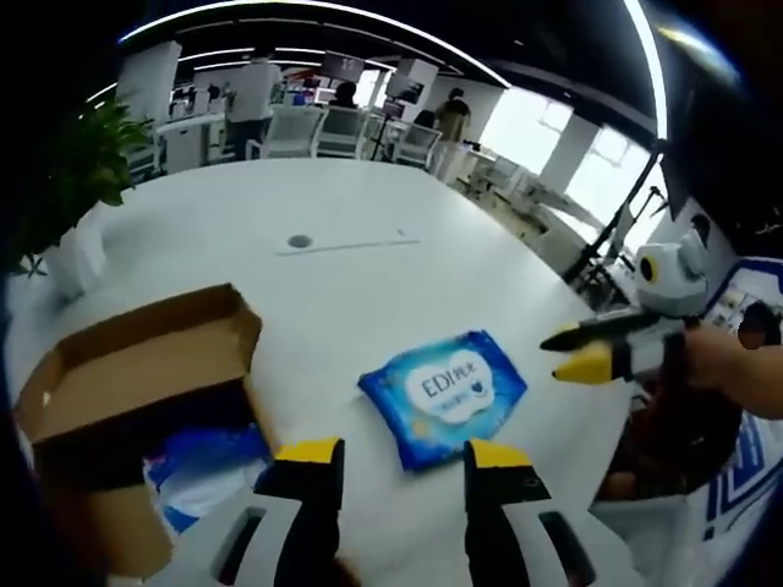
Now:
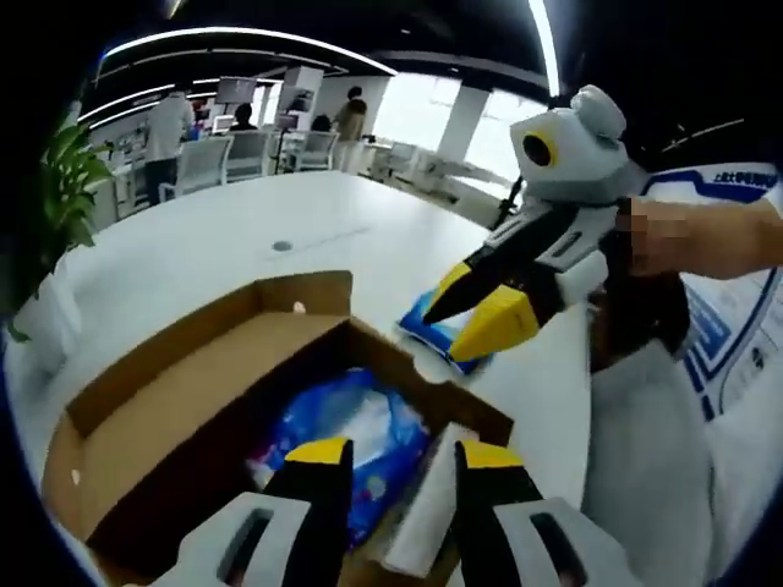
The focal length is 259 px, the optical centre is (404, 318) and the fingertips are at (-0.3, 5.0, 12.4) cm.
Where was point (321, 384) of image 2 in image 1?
[211, 428]
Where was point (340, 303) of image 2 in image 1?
[248, 355]
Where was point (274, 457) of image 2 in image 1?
[160, 470]
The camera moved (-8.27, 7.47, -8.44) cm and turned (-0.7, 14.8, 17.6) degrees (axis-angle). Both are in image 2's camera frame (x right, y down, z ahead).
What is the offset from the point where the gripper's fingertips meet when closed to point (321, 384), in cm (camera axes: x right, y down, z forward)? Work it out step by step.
Same point in image 1: (211, 428)
Lens distortion: too large to triangulate
Estimated depth ~ 18.7 cm
Right of the camera ~ -6.4 cm
Down from the camera ~ 5.1 cm
Offset = (right, down, depth) - fingertips = (-6.4, 5.1, 18.7) - (-0.3, 5.0, 12.4) = (-6.1, 0.1, 6.3) cm
Is that point where the fingertips would close? no
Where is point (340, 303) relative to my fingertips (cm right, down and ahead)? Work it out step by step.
Same point in image 1: (248, 355)
Lens distortion: too large to triangulate
Estimated depth ~ 21.3 cm
Right of the camera = (x - centre x) * depth / focal length = (340 - 404) * 21.3 / 259 = -5.3 cm
Down from the camera = (y - centre y) * depth / focal length = (303 - 318) * 21.3 / 259 = -1.2 cm
Offset = (right, down, depth) - fingertips = (-5.3, -1.2, 21.3) - (-0.3, 5.0, 12.4) = (-5.0, -6.2, 8.9) cm
Is that point where the fingertips would close? no
